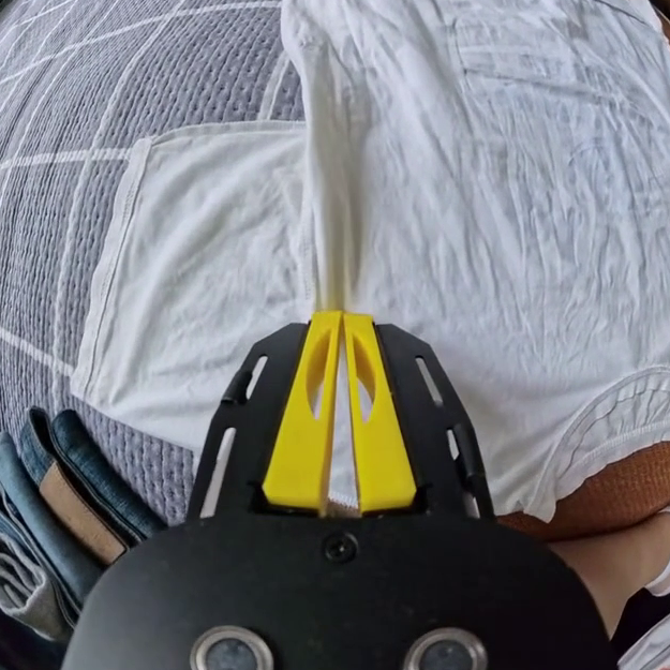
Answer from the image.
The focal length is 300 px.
**Question:** Could you estimate how far the spot at (432, 77) is from the camera? [inches] Leave out the unit.
**Answer:** 8.6

**Question:** How far into the scene is the spot at (546, 191), counting from the camera? [inches] Leave out the unit.
**Answer:** 8.9

**Question:** Estimate how far the spot at (185, 221) lies from the spot at (546, 191) in the physical scene. [inches] Leave out the unit.
**Answer:** 13.5

**Question:** How far does the camera sit from the spot at (261, 299)? [inches] Leave out the unit.
**Answer:** 9.6

**Question:** Find the depth of the spot at (132, 505). [inches] Leave out the unit.
**Answer:** 9.7

**Question:** What's the distance to the spot at (152, 143) from the camera position? [inches] Leave out the unit.
**Answer:** 9.5

**Question:** What's the depth to the spot at (547, 252)? [inches] Leave out the unit.
**Answer:** 9.0

